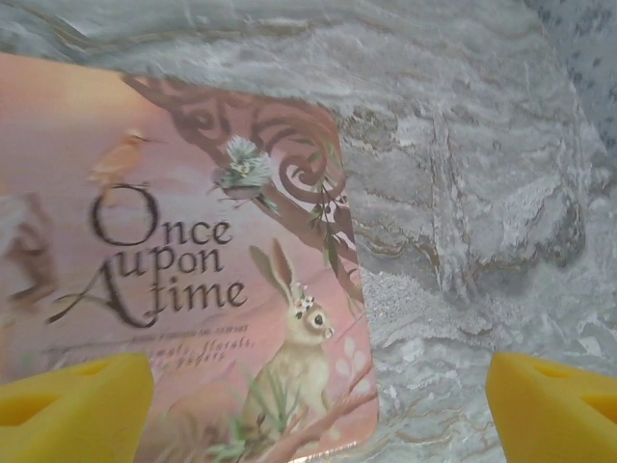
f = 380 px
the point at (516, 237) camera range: 391 millimeters.
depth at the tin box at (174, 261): 159 millimeters.
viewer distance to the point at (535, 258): 395 millimeters.
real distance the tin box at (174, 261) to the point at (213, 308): 25 millimeters.
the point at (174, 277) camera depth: 157 millimeters.
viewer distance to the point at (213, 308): 160 millimeters.
